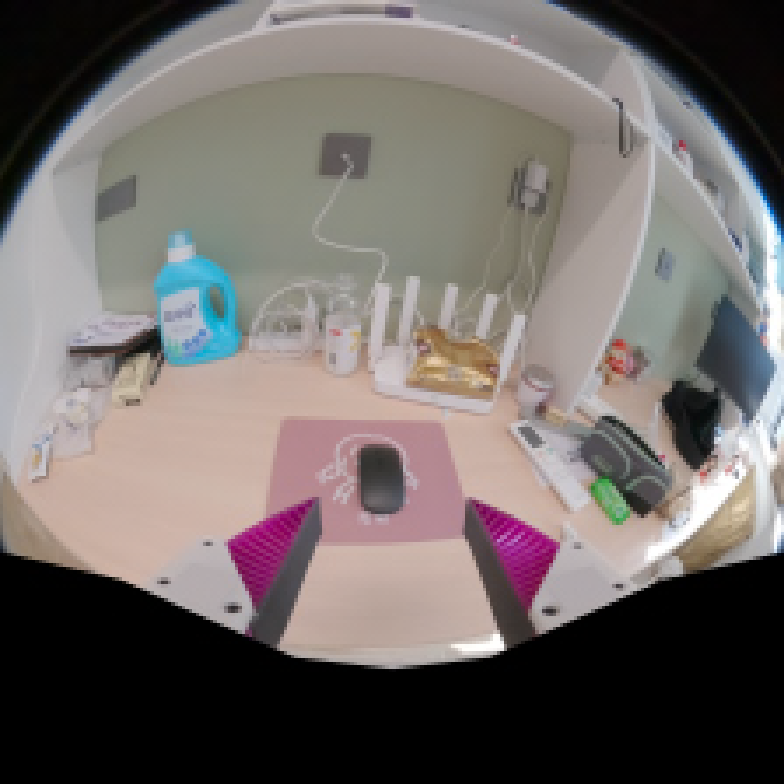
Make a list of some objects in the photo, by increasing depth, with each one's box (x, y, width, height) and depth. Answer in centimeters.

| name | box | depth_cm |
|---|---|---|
| black computer mouse | [357, 444, 49, 70] | 37.9 |
| green packet | [592, 476, 38, 49] | 38.7 |
| white remote control | [511, 420, 81, 91] | 39.9 |
| dark gray pouch | [581, 416, 91, 102] | 40.6 |
| pink mouse pad | [266, 420, 200, 126] | 41.8 |
| blue detergent bottle | [154, 231, 88, 133] | 50.0 |
| gold snack bag | [406, 326, 94, 73] | 51.1 |
| clear pump bottle | [322, 273, 38, 101] | 51.8 |
| glass jar | [518, 364, 38, 56] | 53.5 |
| white wifi router | [368, 276, 157, 137] | 56.9 |

